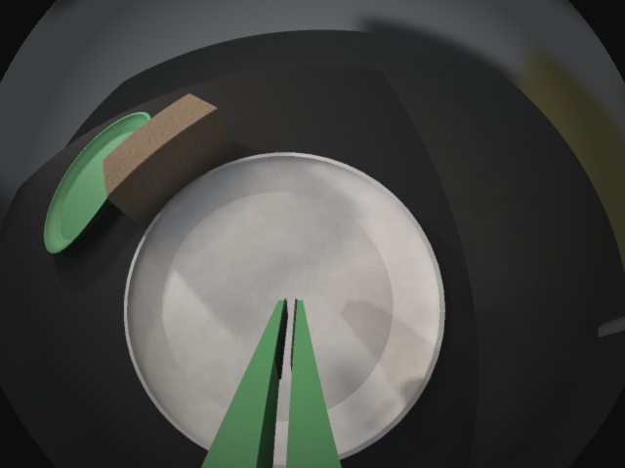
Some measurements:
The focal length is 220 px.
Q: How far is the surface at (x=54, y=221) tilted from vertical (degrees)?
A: 53
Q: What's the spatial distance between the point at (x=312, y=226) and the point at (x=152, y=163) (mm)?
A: 139
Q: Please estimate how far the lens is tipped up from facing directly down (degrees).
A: 26
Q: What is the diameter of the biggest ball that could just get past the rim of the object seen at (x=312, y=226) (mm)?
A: 227
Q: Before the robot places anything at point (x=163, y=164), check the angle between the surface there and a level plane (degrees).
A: 90
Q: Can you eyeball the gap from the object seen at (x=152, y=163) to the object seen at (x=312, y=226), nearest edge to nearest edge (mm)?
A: 10
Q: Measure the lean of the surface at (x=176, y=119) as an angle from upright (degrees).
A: 90
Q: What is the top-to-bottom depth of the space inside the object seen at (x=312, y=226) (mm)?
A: 15
